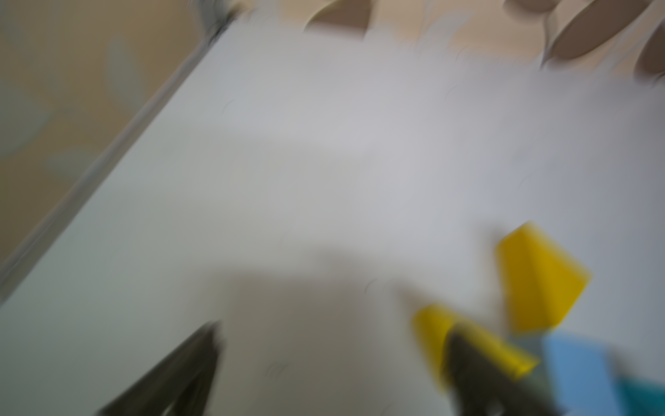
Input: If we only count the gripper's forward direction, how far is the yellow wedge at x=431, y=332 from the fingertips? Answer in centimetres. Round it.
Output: 2
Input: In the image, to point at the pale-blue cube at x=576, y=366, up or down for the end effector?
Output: down
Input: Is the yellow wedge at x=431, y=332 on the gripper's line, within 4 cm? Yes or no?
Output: No.
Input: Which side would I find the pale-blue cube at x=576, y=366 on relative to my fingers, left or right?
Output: right
